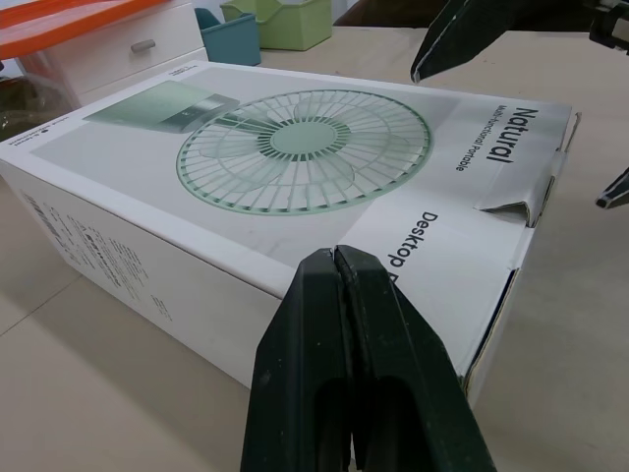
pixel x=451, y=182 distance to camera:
12.8 cm.
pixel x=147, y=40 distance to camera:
43.6 cm.
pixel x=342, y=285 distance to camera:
8.3 cm.
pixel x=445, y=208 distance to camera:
11.9 cm.
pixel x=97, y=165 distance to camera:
16.2 cm.
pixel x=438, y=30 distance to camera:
13.7 cm.
